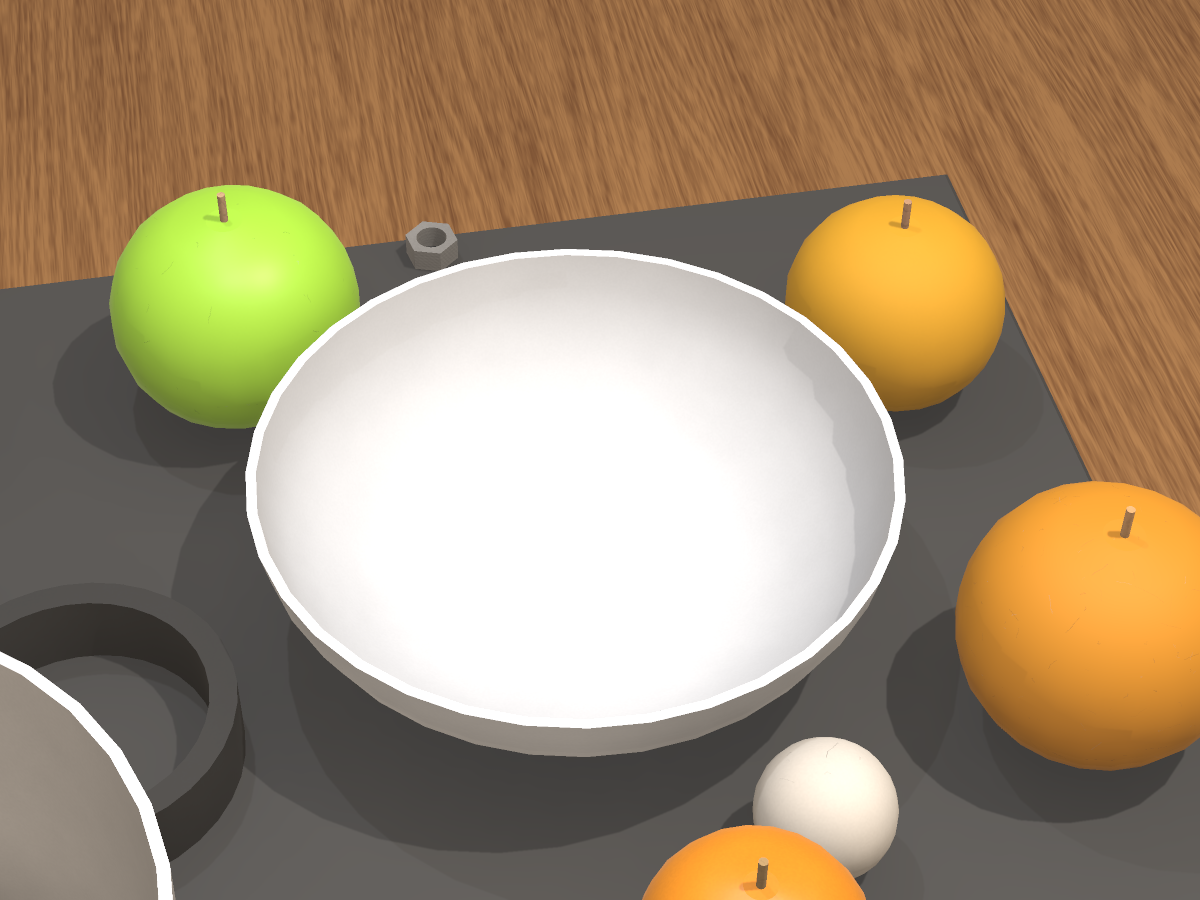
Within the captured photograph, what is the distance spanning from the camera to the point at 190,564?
28.91 inches

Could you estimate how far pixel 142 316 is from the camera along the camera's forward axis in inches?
28.81

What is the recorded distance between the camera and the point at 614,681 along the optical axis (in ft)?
2.292

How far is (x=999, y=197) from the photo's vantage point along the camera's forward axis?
6.425 ft

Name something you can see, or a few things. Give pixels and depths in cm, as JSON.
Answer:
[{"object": "bowl", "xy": [575, 499], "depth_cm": 75.0}, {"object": "ball", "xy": [831, 800], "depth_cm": 62.9}]

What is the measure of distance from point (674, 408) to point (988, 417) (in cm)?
10.7

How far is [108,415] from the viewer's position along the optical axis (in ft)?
2.557

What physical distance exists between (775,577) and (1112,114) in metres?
1.413

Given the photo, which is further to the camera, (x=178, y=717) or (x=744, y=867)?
(x=178, y=717)

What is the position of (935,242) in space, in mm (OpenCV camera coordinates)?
(106, -65, 746)

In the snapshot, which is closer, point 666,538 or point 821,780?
point 821,780

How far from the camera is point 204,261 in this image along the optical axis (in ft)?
2.383

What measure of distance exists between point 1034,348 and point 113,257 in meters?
0.731

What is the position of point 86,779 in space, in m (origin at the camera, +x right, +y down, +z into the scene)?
(-0.123, 0.079, 0.566)

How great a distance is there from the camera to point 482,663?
703 mm

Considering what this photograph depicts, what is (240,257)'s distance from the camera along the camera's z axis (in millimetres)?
727

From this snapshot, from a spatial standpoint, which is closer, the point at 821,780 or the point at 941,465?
the point at 821,780

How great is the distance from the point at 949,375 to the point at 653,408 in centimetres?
9.5
